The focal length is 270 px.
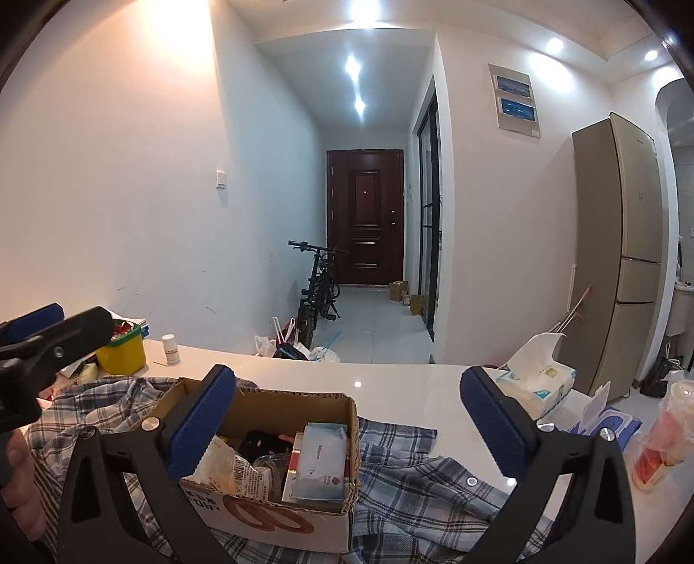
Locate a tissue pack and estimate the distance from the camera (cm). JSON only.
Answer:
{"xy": [538, 382], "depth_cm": 28.6}

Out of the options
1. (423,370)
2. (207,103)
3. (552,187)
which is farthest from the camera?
(552,187)

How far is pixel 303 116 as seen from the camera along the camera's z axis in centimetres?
253.7

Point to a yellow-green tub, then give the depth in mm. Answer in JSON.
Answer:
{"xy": [122, 352], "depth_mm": 374}

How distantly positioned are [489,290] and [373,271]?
2804 millimetres

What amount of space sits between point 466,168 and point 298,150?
1863 mm

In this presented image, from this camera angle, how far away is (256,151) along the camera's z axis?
1.595 metres

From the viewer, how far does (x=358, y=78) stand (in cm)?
194.1

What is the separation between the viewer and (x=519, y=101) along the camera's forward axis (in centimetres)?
110.3

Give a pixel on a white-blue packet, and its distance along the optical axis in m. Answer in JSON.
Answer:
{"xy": [319, 460], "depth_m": 0.183}

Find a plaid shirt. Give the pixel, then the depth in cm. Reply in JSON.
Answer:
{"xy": [417, 482], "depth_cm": 21.9}

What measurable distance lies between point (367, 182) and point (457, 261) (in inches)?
113.80

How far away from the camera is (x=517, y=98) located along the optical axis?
1.099 m

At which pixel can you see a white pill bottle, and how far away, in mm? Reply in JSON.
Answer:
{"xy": [170, 349], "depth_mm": 468}

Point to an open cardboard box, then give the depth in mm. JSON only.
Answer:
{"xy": [278, 406], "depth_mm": 253}

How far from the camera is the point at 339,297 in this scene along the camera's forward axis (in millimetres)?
3628

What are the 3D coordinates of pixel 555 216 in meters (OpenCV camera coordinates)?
(1.328, -0.466, 1.258)

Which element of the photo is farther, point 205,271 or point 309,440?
point 205,271

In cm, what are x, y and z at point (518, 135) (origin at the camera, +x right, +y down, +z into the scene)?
(105.4, -94.7, 117.5)

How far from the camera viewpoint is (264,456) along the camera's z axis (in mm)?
209

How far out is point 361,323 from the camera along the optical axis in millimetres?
2734

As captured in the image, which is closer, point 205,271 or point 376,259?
point 205,271

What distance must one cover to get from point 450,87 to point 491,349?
1669 millimetres
